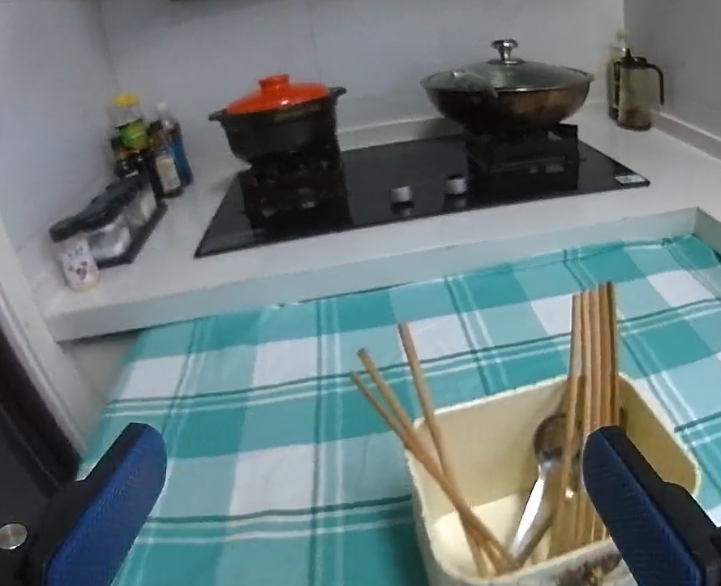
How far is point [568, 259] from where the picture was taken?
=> 66cm
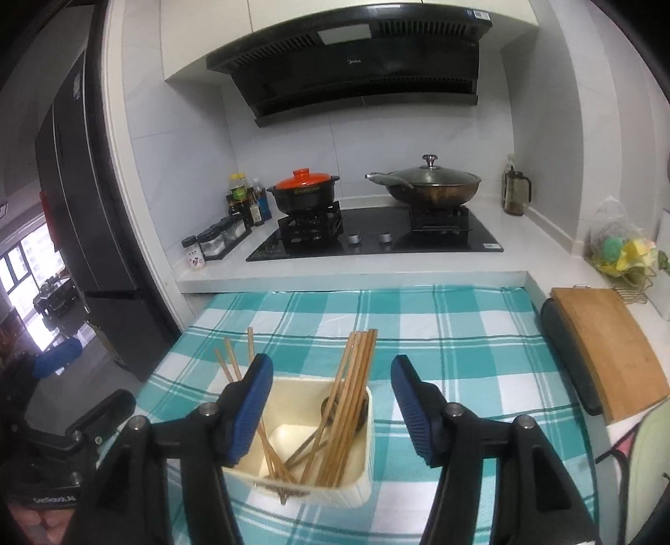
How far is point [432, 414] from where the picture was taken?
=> 8cm
